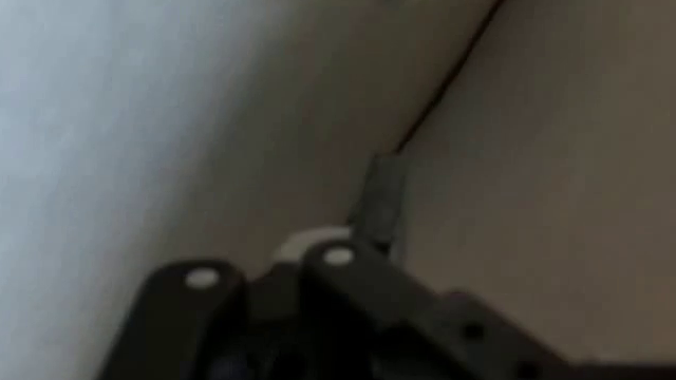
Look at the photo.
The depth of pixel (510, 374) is 3.4 inches.
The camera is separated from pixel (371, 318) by 4.0 inches.
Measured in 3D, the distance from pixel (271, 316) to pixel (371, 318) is 0.8 inches.
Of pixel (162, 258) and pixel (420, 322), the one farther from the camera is pixel (162, 258).
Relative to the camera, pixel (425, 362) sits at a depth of 3.6 inches.
